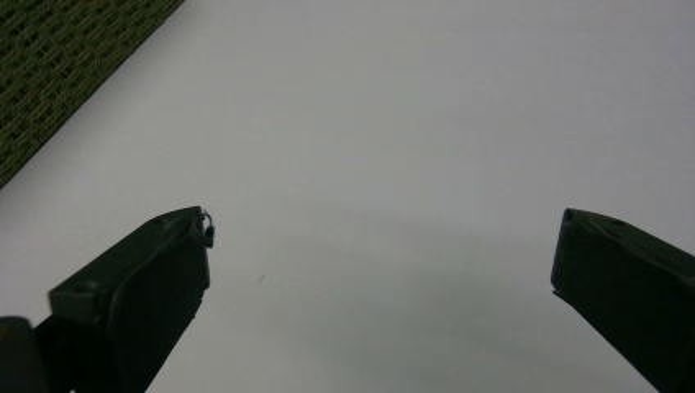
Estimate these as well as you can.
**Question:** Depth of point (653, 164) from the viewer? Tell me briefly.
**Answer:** Point (653, 164) appears at a camera distance of 20.8 centimeters.

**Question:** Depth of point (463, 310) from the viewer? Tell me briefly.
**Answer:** Point (463, 310) appears at a camera distance of 18.8 centimeters.

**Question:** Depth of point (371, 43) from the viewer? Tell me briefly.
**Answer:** Point (371, 43) appears at a camera distance of 32.9 centimeters.

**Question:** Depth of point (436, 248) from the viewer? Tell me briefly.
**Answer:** Point (436, 248) appears at a camera distance of 21.0 centimeters.

